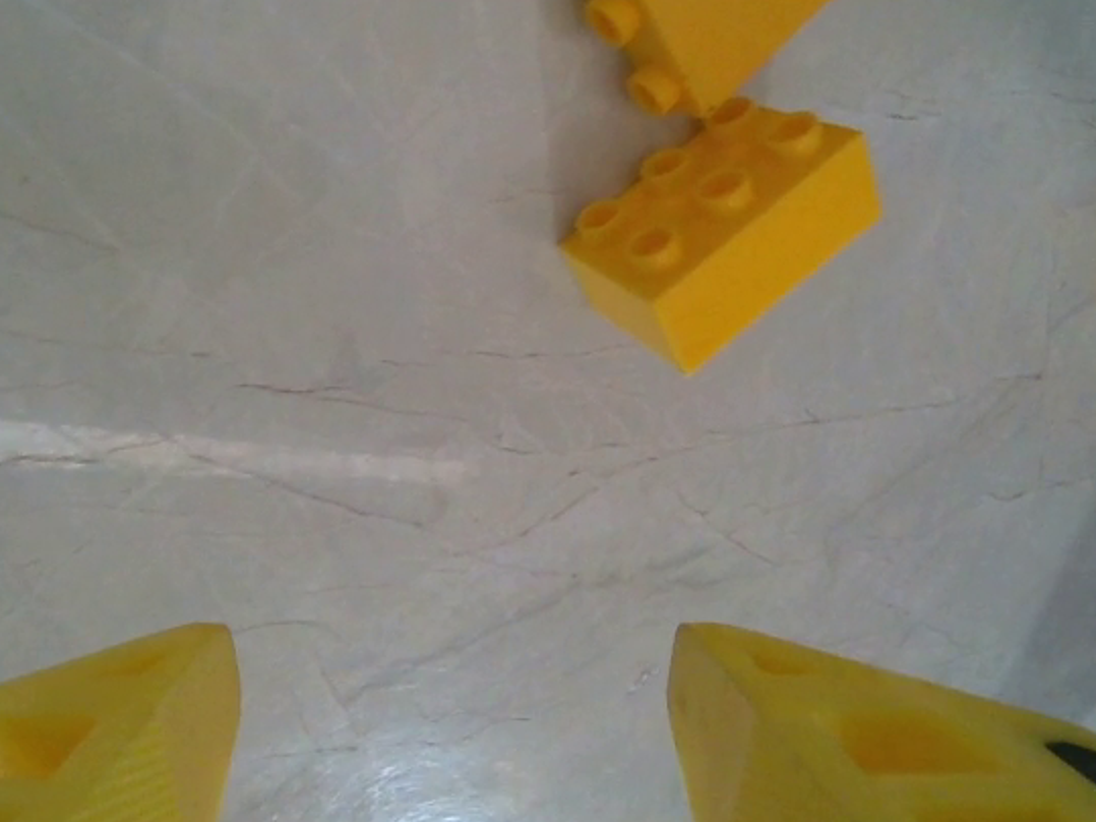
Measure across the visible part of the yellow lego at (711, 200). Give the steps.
Physical size ≈ 3.5 cm
Opposite edges: (668, 148), (786, 291)
Size in the image = √((786 - 668)² + (291 - 148)²) = 185 px
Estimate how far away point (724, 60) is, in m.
0.137
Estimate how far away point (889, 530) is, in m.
0.256
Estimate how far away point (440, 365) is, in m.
0.159
